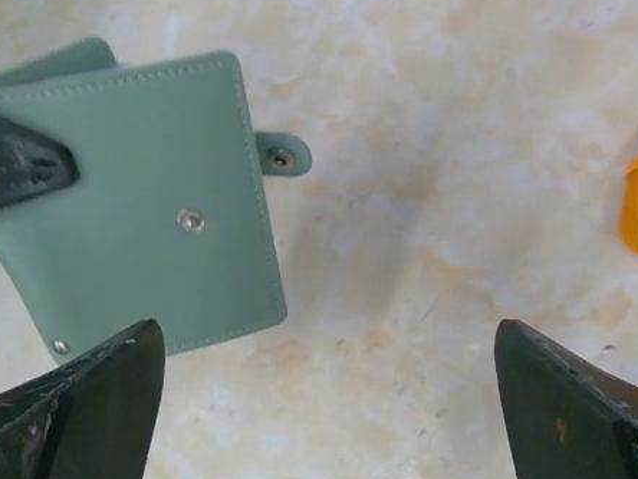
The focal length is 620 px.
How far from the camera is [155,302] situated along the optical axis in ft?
0.72

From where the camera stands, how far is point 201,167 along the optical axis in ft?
0.67

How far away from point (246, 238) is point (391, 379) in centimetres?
13.1

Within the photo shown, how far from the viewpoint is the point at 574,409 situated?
0.10m

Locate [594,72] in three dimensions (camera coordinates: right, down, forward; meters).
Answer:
(0.136, -0.082, 0.301)

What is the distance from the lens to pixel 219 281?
0.22 m

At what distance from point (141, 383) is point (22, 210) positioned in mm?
94

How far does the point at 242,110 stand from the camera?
0.653ft

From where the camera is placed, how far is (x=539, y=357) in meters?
0.12

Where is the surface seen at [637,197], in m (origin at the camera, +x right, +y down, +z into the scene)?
(0.132, -0.017, 0.250)

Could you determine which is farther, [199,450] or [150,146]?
[199,450]

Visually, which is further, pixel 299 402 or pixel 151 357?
pixel 299 402

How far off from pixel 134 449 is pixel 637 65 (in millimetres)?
285

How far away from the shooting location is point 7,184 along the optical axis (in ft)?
0.61

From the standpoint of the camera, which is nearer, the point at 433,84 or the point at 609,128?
the point at 609,128

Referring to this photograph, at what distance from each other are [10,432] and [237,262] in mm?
139

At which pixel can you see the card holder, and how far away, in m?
(145, 206), 0.205 m

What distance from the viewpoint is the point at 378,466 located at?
30.3 cm
